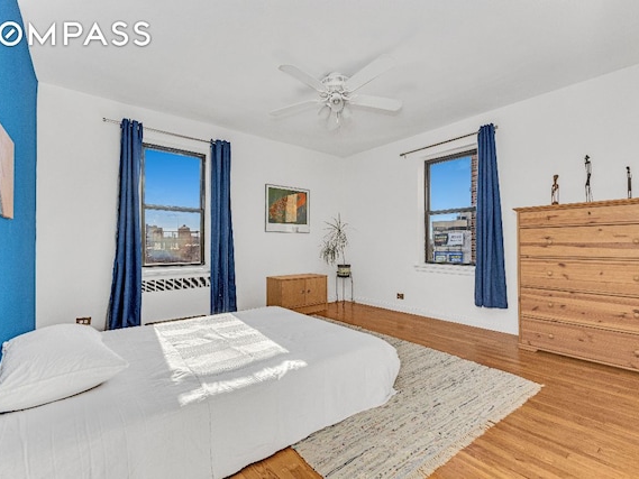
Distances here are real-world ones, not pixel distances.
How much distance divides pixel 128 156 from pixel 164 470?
3416 millimetres

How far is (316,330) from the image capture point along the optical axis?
239 cm

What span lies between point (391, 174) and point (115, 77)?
392 cm

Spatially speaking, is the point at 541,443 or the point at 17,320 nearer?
the point at 541,443

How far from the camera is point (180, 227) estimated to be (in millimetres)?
4223

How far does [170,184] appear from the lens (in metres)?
4.15

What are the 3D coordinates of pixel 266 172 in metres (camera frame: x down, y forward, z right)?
(-1.07, 4.98, -0.85)

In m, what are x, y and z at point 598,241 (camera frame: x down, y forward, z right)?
(0.02, 2.89, 2.46)

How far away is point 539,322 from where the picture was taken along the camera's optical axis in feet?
10.5

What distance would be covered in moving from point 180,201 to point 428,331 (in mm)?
3641

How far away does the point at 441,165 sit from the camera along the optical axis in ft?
15.6

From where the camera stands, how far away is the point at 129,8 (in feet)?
7.10

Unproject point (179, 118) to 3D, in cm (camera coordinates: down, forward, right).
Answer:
(-161, 410, -187)

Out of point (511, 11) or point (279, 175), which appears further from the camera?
point (279, 175)

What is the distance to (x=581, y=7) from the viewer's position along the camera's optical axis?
228 centimetres

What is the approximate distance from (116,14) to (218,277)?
295 centimetres

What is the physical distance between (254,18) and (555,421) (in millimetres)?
3348

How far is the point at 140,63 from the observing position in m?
2.83

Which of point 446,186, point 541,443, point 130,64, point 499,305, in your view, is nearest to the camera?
point 541,443

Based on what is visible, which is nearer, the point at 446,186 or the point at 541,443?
the point at 541,443

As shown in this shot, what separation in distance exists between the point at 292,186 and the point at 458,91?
278cm

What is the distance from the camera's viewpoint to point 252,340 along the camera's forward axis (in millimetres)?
2147

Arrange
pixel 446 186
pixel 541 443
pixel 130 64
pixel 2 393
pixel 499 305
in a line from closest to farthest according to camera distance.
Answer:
pixel 2 393, pixel 541 443, pixel 130 64, pixel 499 305, pixel 446 186
